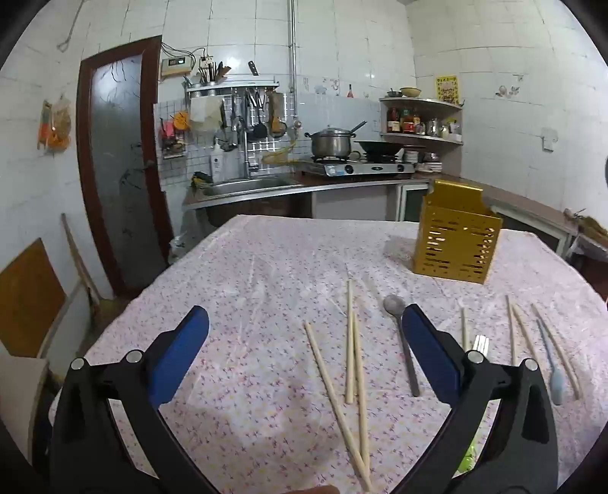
Of the spot at [435, 186] and the spot at [273, 139], the camera is closer to the spot at [435, 186].
The camera sees the spot at [228, 171] at a depth of 1.4 metres.
Of the spot at [301, 92] and the spot at [325, 224], the more remote from the camera is the spot at [301, 92].
The straight-line distance between the spot at [325, 224] and the spot at [301, 92] is 1.4 metres.
In the comparison between the spot at [425, 255] and the spot at [353, 99], the closer to the camera is the spot at [425, 255].
The estimated distance from the spot at [435, 186] to the spot at [228, 171] is 1.4 metres.
From the spot at [273, 139] to the spot at [425, 255] it is 1.4 metres.
